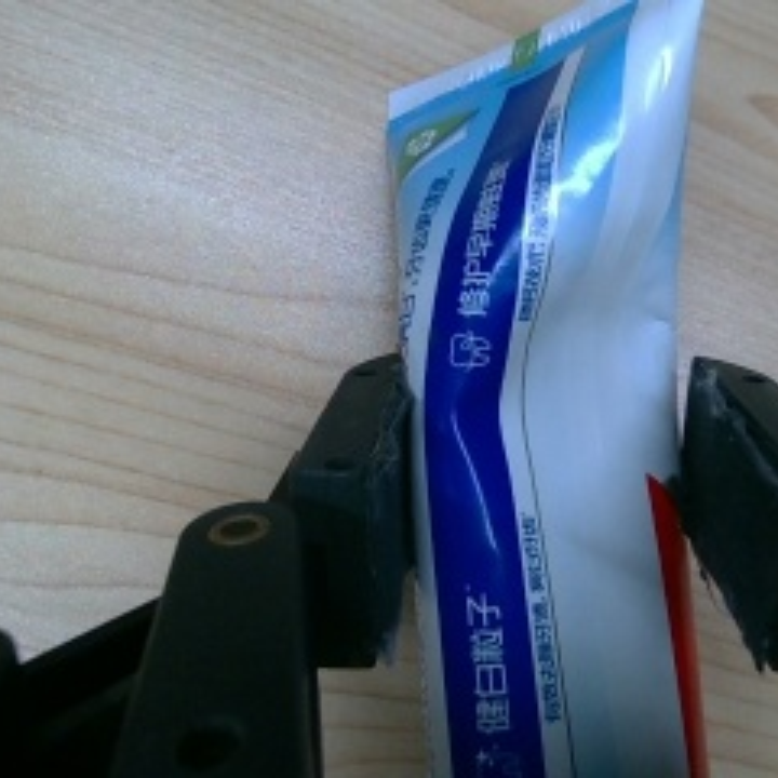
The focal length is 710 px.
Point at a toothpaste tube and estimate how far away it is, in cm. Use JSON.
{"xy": [536, 137], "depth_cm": 9.6}
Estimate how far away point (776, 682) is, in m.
0.122
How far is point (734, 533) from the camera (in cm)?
8.3
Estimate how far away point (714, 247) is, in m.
0.134
